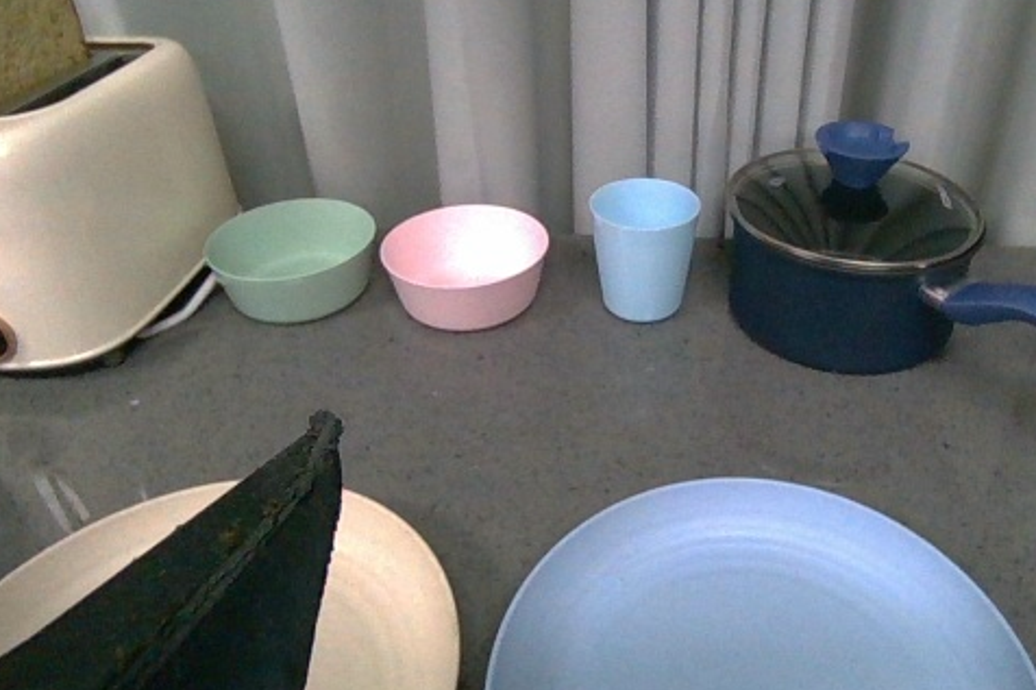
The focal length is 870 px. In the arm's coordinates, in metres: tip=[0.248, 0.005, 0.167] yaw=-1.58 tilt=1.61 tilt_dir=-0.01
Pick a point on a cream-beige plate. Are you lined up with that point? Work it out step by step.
Cream-beige plate: pixel (371, 645)
Where the gripper would land if lowered straight down: below the picture
Gap right in the picture ≈ -0.126 m
Gap up in the picture ≈ 0.176 m
Picture right, in the arm's axes = (cos(yaw), sin(yaw)) = (cos(-1.58), sin(-1.58)) = (-0.009, -1.000)
Picture up, in the arm's axes = (-sin(yaw), cos(yaw)) = (1.000, -0.009)
Move = gap right · picture right + gap up · picture up = -0.126 · (-0.009, -1.000) + 0.176 · (1.000, -0.009) = (0.177, 0.124) m
New position = tip + move = (0.248, 0.005) + (0.177, 0.124) = (0.425, 0.129) m
Distance to move = √(0.177² + 0.124²) = 0.216 m
Lined up (within 0.02 m)? 0.216 ≥ 0.02, so no
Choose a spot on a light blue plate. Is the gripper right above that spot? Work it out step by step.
Light blue plate: pixel (773, 645)
Where the gripper would land if lowered straight down: below the picture
Gap right in the picture ≈ 0.051 m
Gap up in the picture ≈ 0.183 m
Picture right, in the arm's axes = (cos(yaw), sin(yaw)) = (cos(-1.58), sin(-1.58)) = (-0.009, -1.000)
Picture up, in the arm's axes = (-sin(yaw), cos(yaw)) = (1.000, -0.009)
Move = gap right · picture right + gap up · picture up = 0.051 · (-0.009, -1.000) + 0.183 · (1.000, -0.009) = (0.183, -0.053) m
New position = tip + move = (0.248, 0.005) + (0.183, -0.053) = (0.431, -0.048) m
Distance to move = √(0.183² + (-0.053)²) = 0.191 m
Lined up (within 0.02 m)? 0.191 ≥ 0.02, so no
